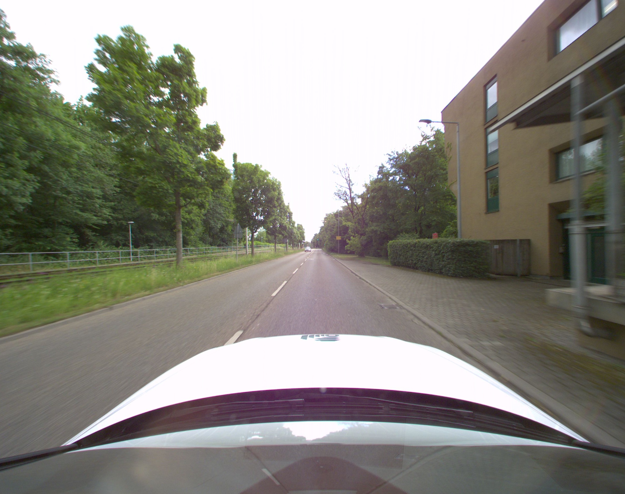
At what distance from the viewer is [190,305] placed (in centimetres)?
608

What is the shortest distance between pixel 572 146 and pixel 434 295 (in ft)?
15.5

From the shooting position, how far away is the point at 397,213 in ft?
73.8

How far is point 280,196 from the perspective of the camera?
2272cm

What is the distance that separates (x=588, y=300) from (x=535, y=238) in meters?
11.1

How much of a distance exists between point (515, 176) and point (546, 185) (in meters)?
1.94

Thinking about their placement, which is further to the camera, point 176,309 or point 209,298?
point 209,298

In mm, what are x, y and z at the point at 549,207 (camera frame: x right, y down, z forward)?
(10885, -1745, 10921)

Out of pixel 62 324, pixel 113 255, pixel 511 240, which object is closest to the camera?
pixel 62 324

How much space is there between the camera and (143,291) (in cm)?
750

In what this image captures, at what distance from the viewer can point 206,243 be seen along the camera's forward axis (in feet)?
144

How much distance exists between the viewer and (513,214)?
1288 cm

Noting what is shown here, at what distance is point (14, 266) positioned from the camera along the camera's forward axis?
15.3 metres

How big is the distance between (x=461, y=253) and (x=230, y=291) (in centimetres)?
1012

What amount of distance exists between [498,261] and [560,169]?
482 cm

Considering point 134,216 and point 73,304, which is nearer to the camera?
point 73,304

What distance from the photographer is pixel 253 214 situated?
24.3 meters

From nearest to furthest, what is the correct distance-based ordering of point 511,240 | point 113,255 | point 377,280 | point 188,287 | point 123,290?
point 123,290, point 188,287, point 377,280, point 511,240, point 113,255

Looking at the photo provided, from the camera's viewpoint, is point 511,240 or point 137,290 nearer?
point 137,290

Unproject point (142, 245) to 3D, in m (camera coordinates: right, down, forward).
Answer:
(-20.71, -0.04, 27.79)

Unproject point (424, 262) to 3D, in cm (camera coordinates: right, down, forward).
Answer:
(600, 93, 1302)

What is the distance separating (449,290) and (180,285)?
961 centimetres

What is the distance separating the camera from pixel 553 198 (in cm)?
1070
